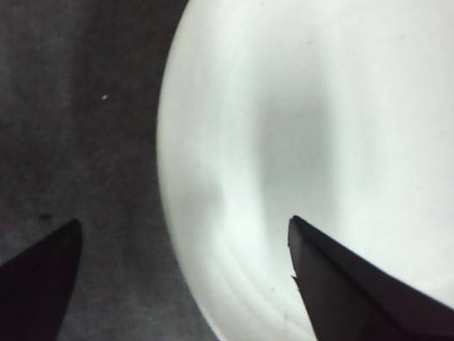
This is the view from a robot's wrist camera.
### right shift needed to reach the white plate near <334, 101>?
yes

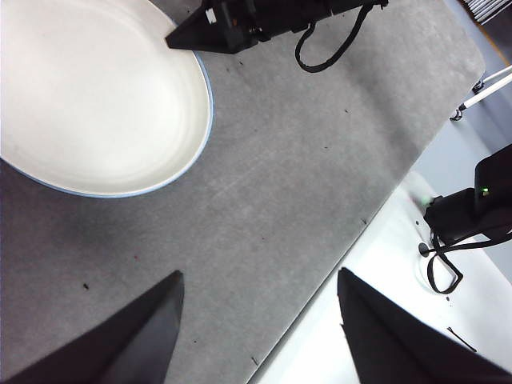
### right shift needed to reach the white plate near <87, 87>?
no

